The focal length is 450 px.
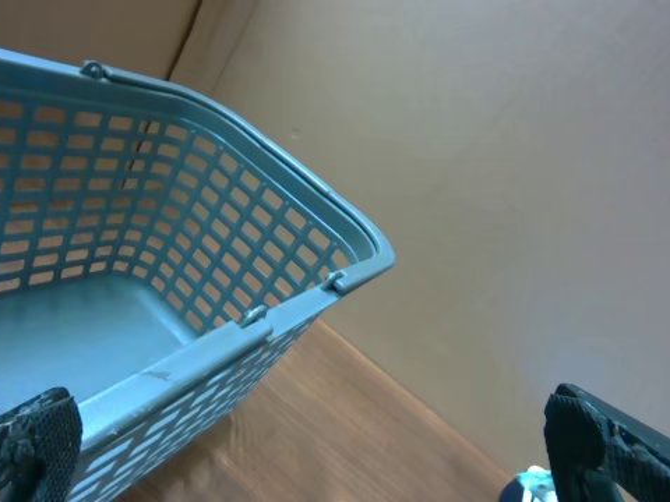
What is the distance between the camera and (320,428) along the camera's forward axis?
596mm

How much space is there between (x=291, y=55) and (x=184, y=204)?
358 mm

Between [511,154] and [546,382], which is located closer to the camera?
[511,154]

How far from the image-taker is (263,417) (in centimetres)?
55.4

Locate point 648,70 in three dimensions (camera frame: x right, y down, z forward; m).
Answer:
(0.395, -0.229, 0.584)

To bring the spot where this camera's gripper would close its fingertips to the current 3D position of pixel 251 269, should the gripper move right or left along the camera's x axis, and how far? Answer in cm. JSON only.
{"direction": "left", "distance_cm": 8.8}

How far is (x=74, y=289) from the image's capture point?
1.592 ft

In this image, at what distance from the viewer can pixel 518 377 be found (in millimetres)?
725

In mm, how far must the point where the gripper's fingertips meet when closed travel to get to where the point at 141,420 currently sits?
87

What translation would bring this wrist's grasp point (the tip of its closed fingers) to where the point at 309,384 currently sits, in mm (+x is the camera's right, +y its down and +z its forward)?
(-34, 160, 562)

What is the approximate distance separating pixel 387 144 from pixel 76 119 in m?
0.457

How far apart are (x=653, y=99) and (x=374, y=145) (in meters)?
0.370

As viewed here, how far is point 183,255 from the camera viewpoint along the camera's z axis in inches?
20.92

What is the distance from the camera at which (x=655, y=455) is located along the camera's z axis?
65 mm

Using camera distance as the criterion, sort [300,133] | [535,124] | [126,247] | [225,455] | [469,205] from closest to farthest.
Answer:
[225,455]
[126,247]
[535,124]
[469,205]
[300,133]

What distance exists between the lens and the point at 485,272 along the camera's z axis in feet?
2.319

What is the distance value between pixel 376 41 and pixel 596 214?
40.4cm

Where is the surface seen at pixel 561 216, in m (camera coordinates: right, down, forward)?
(0.320, -0.049, 0.653)

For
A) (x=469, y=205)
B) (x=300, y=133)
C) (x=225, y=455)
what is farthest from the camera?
(x=300, y=133)

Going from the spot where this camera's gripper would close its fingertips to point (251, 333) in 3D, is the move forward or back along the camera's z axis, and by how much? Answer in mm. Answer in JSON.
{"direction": "forward", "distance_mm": 112}

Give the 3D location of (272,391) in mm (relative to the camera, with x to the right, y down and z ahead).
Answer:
(-84, 187, 600)

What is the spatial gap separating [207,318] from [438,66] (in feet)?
1.580

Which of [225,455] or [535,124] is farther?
[535,124]

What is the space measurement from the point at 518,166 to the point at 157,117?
1.602ft

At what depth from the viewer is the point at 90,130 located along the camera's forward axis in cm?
39.7

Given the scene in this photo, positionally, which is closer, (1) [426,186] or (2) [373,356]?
(1) [426,186]

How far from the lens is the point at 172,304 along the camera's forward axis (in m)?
0.547
